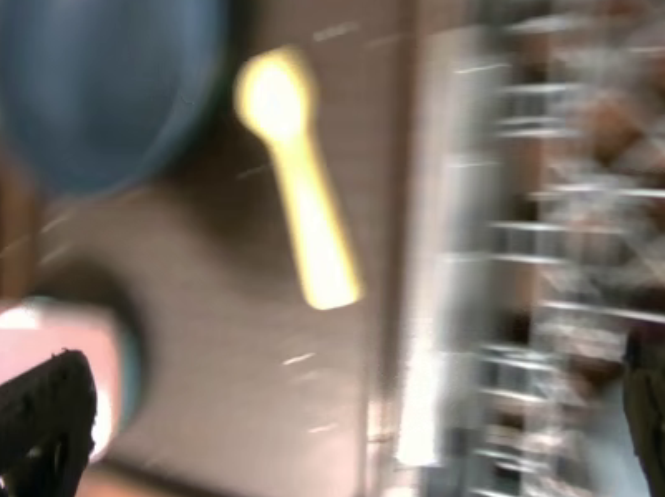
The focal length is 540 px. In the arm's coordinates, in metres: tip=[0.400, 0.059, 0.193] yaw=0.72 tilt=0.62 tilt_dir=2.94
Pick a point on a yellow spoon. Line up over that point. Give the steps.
Yellow spoon: pixel (274, 86)
Where the gripper would land: (498, 287)
Gap right in the image ≈ -0.132 m
Gap up in the image ≈ 0.113 m
Image right, in the arm's axes = (cos(yaw), sin(yaw)) = (cos(0.72), sin(0.72)) = (0.752, 0.659)
Image up, in the arm's axes = (-sin(yaw), cos(yaw)) = (-0.659, 0.752)
Move = gap right × image right + gap up × image up = -0.132 × (0.752, 0.659) + 0.113 × (-0.659, 0.752) = (-0.174, -0.002) m
Goal = tip + move = (0.400, 0.059) + (-0.174, -0.002) = (0.226, 0.057) m
Distance to move = √((-0.174)² + (-0.002)²) = 0.174 m
Lined up already (within 0.02 m)? 0.174 ≥ 0.02, so no
